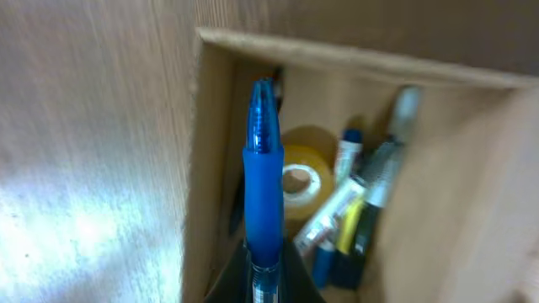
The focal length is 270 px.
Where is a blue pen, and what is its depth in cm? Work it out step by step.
Position in the image: (263, 151)
Edge pixels: (245, 191), (281, 191)
Size in the image = 281 − 245 = 36 px
Physical size ≈ 1.0 cm
Depth = focal length × physical size / size in the image = 270 × 1.0 / 36 = 7.5 cm
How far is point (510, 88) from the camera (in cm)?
12.0
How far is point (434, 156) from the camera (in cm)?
16.4
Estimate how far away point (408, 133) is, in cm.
19.7
